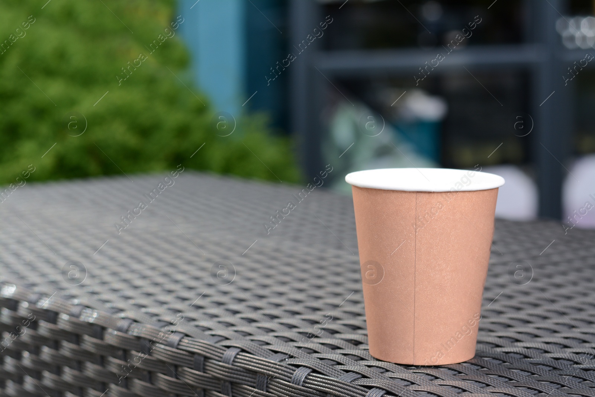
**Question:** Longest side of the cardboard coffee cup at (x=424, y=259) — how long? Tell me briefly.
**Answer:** Probably 9.6 cm.

